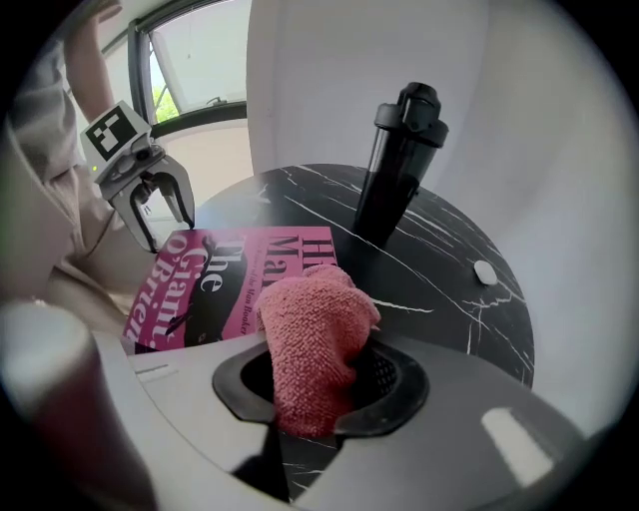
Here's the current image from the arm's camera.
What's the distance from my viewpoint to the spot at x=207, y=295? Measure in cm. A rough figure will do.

I'd estimate 13 cm.

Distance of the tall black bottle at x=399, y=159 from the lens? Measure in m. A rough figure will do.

0.14 m or so.

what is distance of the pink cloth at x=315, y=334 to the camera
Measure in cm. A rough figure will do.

The camera is 6 cm from the pink cloth at x=315, y=334.

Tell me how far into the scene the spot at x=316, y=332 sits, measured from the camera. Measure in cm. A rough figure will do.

The camera is 6 cm from the spot at x=316, y=332.

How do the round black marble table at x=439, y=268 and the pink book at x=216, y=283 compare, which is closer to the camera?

The pink book is closest.

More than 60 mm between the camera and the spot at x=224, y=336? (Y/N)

Y

